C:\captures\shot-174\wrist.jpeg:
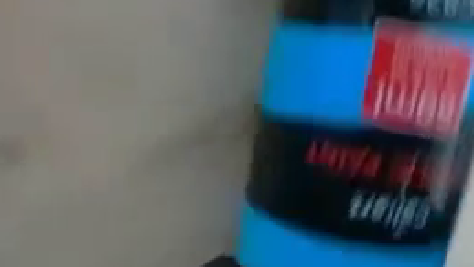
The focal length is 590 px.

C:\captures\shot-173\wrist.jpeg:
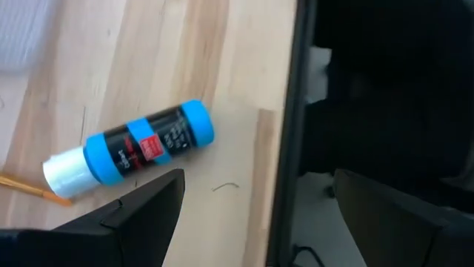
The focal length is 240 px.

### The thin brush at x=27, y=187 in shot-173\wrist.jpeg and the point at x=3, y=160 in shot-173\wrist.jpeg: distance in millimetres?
Approximately 22 millimetres.

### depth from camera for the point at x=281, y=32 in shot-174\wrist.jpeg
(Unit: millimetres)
It's about 86 millimetres away.

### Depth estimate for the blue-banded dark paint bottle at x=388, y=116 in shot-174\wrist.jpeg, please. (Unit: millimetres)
The camera is 77 millimetres from the blue-banded dark paint bottle at x=388, y=116 in shot-174\wrist.jpeg.

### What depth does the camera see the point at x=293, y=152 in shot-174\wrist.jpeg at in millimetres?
83 millimetres or so.

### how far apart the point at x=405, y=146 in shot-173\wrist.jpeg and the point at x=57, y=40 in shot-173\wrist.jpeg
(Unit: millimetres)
It's about 442 millimetres.

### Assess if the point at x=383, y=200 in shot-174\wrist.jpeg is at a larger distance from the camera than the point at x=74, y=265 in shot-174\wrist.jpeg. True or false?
false

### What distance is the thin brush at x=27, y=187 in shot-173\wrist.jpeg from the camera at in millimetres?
About 151 millimetres from the camera.

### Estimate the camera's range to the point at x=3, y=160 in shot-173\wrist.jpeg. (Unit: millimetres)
Roughly 151 millimetres.

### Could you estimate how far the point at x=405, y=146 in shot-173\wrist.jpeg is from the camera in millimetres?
I'd estimate 366 millimetres.

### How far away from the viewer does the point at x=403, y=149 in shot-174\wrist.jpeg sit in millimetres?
The point at x=403, y=149 in shot-174\wrist.jpeg sits about 78 millimetres away.

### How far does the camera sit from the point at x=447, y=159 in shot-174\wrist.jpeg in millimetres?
Around 80 millimetres.

